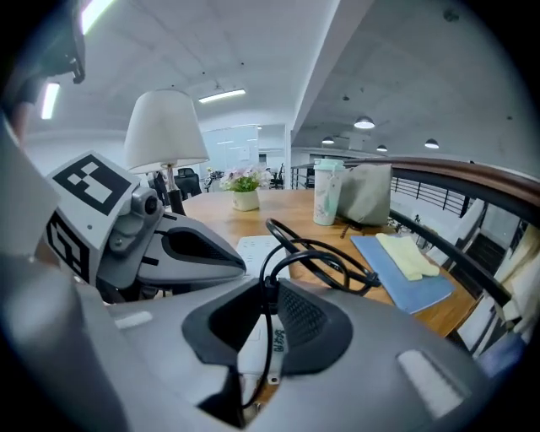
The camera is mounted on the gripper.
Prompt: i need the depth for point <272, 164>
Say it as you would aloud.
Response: One hundred seventy-two inches.

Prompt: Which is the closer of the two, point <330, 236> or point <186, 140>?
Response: Point <186, 140>.

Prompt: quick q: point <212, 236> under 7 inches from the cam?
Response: Yes.

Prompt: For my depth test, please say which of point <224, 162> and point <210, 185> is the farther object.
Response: Point <224, 162>.

